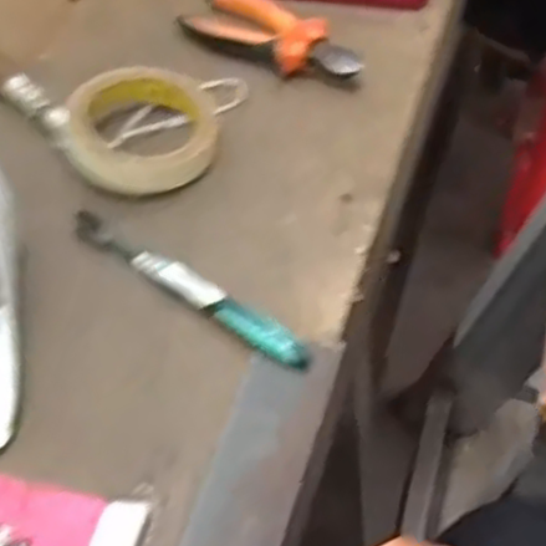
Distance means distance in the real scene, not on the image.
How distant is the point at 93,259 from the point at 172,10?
0.265 m

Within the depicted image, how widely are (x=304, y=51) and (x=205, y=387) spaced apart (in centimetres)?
26.3

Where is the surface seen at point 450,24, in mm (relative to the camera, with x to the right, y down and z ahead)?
(136, -189, 678)

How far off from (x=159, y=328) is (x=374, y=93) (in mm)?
243

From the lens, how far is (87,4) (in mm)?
736

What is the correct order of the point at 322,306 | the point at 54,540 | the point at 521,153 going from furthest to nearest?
the point at 521,153 > the point at 322,306 > the point at 54,540

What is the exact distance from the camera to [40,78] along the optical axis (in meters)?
0.686

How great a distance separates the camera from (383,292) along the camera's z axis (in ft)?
3.989

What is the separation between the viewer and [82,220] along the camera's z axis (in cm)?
56.4

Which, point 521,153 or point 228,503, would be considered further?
point 521,153

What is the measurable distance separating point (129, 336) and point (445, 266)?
3.158 ft

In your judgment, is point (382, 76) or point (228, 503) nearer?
point (228, 503)

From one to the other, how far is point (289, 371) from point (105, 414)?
10.4 cm

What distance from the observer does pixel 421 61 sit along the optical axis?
25.73 inches

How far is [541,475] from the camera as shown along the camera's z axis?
57.4 cm

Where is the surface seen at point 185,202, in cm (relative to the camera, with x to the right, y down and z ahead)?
(-5.6, -4.6, 58.9)

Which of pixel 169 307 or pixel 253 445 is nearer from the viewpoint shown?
pixel 253 445

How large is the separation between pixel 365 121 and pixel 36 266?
242mm

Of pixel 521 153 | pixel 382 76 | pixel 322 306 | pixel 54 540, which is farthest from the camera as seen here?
pixel 521 153

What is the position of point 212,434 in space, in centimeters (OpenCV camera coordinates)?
(-3.2, 8.7, 48.2)

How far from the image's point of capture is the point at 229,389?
19.57 inches

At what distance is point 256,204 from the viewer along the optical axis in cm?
58.1

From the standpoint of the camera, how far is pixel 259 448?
465 mm
